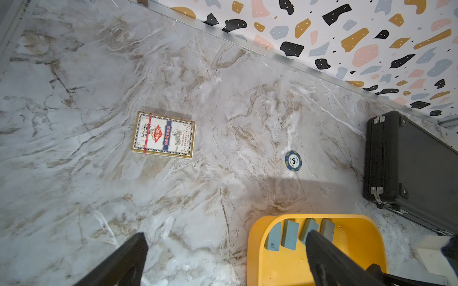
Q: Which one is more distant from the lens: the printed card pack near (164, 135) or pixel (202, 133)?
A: Pixel (202, 133) is further.
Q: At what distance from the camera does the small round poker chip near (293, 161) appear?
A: Close to 33 centimeters.
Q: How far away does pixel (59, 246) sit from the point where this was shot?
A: Somewhere near 20 centimeters.
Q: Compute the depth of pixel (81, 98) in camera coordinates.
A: Around 24 centimeters.
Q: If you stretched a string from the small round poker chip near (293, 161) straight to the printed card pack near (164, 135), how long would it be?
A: Approximately 25 centimeters.
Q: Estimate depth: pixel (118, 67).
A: It's 26 centimeters away.
